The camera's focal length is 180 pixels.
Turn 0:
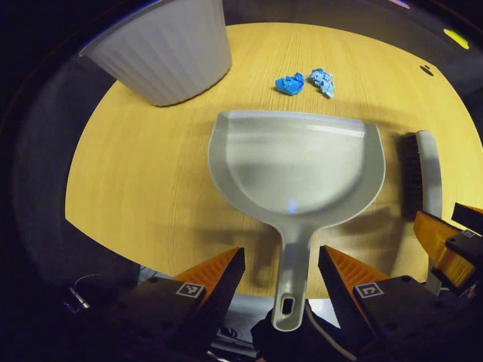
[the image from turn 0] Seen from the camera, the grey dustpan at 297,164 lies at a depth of 18.8 centimeters.
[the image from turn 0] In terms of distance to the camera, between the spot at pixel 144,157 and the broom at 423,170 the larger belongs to the spot at pixel 144,157.
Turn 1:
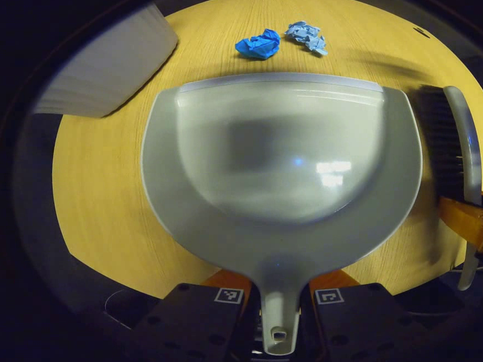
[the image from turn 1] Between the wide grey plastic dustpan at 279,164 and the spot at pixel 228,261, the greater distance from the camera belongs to the wide grey plastic dustpan at 279,164.
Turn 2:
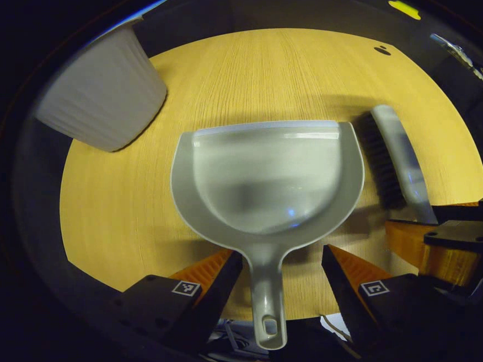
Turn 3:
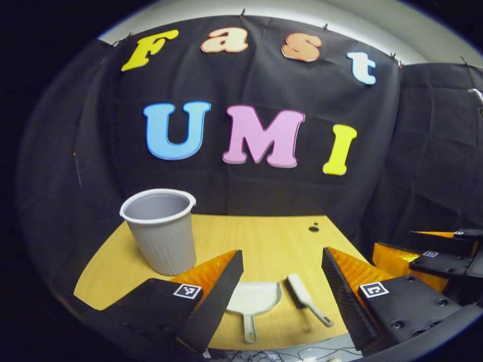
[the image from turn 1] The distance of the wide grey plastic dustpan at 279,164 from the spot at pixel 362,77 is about 13.2 centimeters.
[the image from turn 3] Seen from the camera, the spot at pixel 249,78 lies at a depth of 46.2 centimeters.
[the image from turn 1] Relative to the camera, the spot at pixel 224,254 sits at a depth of 11.1 centimeters.
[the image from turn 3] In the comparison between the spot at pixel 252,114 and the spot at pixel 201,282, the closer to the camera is the spot at pixel 201,282.
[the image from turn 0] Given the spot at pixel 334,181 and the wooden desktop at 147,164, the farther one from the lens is the wooden desktop at 147,164.
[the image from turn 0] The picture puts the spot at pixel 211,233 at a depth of 20.1 centimeters.
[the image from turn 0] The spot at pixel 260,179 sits 19.3 centimeters from the camera.
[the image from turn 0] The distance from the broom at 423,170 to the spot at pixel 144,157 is 37.8 centimeters.
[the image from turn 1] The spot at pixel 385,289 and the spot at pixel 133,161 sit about 23.5 centimeters from each other.
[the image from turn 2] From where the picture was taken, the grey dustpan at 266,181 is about 17.1 centimeters away.
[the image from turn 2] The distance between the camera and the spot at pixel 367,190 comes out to 15.8 centimeters.
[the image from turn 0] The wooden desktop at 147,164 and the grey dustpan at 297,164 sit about 21.8 centimeters from each other.
